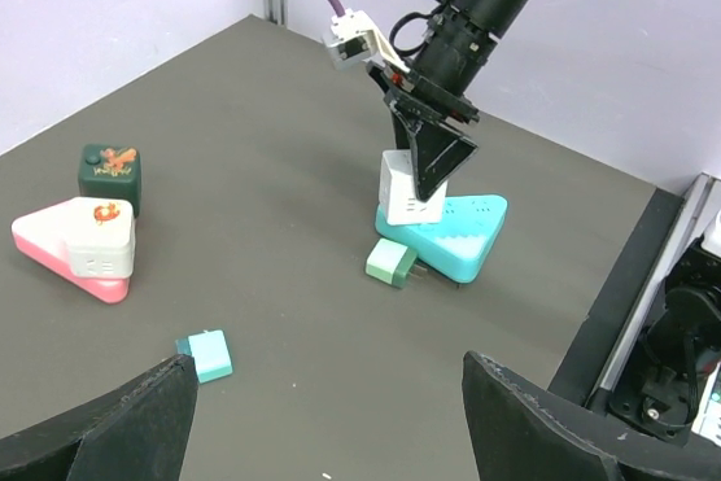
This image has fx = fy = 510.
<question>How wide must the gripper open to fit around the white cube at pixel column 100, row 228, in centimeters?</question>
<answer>6.1 centimeters</answer>
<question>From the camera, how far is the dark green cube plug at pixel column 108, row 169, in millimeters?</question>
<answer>513 millimeters</answer>
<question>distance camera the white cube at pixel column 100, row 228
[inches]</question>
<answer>18.3 inches</answer>
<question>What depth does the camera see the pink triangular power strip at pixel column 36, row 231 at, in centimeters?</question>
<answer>51.1 centimeters</answer>
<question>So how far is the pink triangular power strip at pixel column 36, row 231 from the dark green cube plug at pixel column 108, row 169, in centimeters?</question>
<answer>9.6 centimeters</answer>
